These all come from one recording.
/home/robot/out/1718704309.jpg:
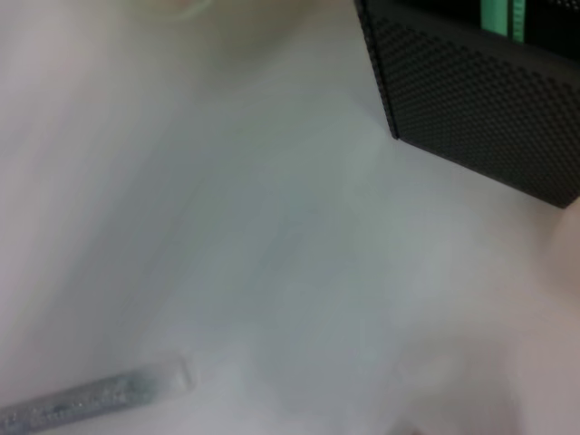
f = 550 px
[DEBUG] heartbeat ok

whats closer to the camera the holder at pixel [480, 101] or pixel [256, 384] Pretty sure it's the holder at pixel [480, 101].
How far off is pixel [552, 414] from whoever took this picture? About 193 mm from the camera.
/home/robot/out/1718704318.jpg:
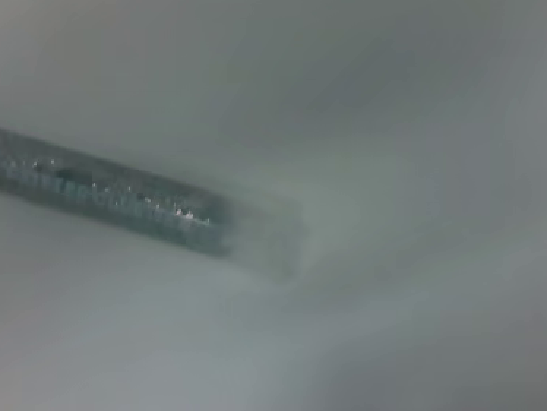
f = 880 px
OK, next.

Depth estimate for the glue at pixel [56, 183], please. Close to 208 mm.
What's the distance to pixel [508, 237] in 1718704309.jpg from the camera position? That's 206 mm.
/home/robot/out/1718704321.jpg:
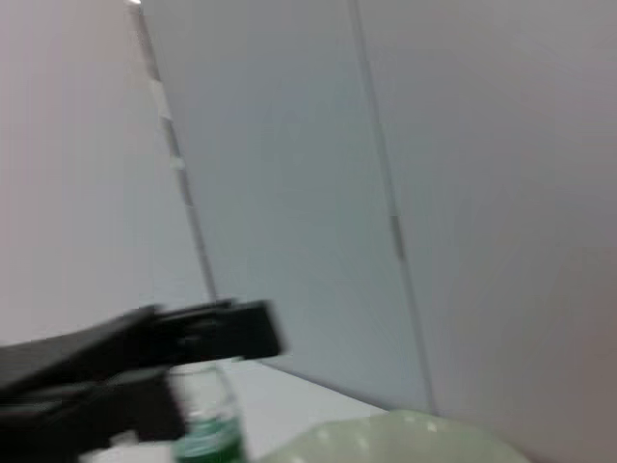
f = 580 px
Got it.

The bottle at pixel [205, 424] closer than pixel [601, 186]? no
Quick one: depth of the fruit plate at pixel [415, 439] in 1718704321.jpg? Around 464 mm.
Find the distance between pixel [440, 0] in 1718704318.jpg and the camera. It's roughly 218 mm from the lens.
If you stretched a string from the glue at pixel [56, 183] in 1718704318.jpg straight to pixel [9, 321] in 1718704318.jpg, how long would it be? 34 mm
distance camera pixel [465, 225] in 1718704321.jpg Pixel [465, 225] in 1718704321.jpg sits about 470 mm away.
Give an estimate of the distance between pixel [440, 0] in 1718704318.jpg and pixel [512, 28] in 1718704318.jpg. Roughly 19 mm.
